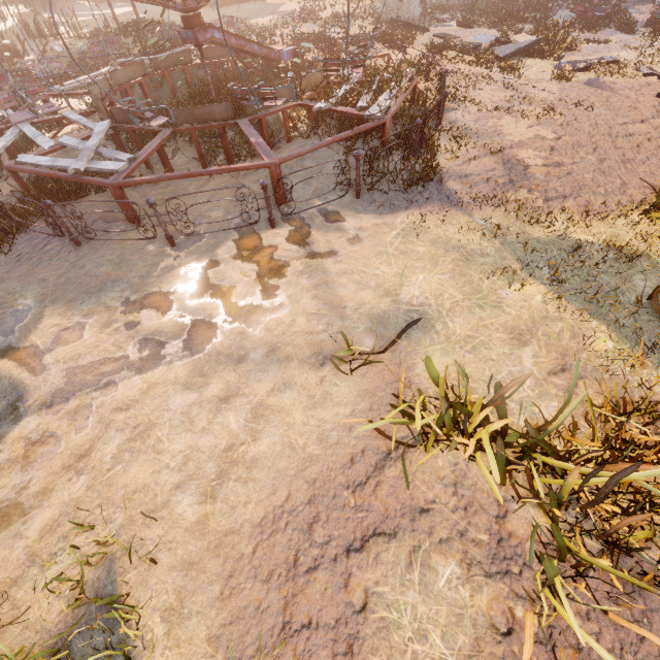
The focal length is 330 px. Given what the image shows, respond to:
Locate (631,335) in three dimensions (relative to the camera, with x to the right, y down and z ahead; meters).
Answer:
(3.95, 0.07, 4.32)

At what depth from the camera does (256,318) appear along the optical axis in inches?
204

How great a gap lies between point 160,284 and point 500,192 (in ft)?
22.3

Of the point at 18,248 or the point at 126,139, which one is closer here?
the point at 18,248

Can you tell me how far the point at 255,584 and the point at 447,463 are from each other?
2146 millimetres

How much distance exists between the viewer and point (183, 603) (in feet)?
9.55

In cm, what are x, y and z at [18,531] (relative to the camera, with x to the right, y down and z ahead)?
(-319, 206, 337)

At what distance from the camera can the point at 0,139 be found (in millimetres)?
8219

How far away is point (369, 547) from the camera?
3041mm

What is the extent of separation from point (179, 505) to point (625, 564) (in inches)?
164

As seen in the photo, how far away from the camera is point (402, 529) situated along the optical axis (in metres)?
3.11

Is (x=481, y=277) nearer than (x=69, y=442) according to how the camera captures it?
No

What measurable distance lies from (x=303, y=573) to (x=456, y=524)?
58.1 inches

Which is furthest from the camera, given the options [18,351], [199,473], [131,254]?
[131,254]

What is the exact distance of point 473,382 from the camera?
4043 millimetres

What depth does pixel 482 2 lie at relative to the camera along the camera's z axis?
2078 cm

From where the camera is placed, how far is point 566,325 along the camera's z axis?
14.7 ft

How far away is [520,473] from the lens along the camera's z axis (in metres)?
3.35

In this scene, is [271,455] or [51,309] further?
[51,309]

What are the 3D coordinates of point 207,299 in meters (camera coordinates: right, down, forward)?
(-2.04, -0.51, 5.50)

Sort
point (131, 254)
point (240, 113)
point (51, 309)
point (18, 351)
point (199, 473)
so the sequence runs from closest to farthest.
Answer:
point (199, 473), point (18, 351), point (51, 309), point (131, 254), point (240, 113)

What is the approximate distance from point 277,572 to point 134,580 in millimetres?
1347

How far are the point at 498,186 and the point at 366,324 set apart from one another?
4.63 metres
